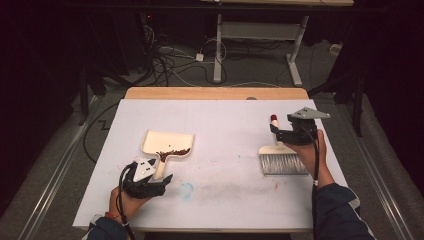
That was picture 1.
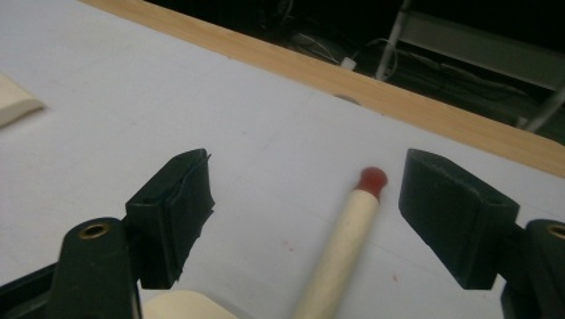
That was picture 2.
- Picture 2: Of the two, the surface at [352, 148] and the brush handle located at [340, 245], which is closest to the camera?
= brush handle located at [340, 245]
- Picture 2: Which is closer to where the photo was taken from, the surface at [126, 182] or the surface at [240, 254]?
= surface at [240, 254]
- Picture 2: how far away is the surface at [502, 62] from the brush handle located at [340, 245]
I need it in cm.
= 155
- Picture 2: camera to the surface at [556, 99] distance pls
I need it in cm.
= 116
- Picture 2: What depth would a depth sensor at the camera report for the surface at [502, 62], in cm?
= 130
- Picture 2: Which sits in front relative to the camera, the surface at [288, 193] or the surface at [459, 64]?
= surface at [288, 193]
